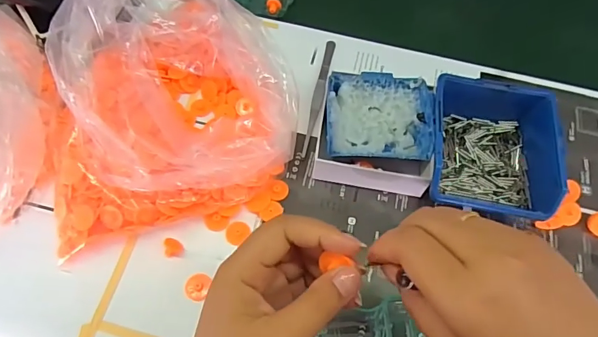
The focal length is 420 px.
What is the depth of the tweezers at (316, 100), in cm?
44.8
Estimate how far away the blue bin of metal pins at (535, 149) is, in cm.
39.9
